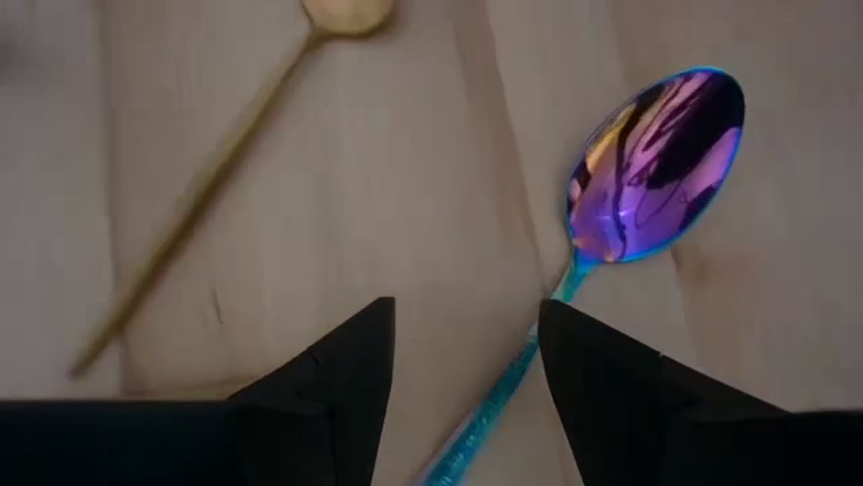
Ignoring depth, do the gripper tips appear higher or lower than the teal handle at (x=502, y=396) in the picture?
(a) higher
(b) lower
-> a
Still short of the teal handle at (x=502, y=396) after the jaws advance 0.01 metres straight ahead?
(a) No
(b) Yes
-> b
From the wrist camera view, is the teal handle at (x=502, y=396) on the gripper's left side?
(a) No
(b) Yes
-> a
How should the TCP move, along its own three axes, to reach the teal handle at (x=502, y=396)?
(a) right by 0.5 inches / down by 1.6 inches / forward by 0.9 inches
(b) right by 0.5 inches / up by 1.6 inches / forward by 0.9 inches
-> a
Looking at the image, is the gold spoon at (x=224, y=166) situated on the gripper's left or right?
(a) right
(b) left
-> b
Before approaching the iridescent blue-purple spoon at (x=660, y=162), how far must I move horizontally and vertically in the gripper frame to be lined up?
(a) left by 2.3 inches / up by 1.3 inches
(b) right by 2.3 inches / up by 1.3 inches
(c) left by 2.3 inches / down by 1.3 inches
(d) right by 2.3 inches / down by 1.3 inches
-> b
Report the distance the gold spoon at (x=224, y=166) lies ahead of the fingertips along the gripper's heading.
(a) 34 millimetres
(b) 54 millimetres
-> b
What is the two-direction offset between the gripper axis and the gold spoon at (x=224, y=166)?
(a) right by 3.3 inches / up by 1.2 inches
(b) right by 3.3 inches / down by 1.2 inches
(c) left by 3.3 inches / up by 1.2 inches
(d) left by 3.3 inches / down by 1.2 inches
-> c
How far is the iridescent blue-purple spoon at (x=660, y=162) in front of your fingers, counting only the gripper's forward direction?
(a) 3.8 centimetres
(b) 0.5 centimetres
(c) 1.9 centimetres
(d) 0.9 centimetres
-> a
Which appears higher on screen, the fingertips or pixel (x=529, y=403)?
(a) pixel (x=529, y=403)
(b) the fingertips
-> b
